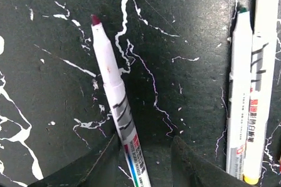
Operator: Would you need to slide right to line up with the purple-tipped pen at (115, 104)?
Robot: no
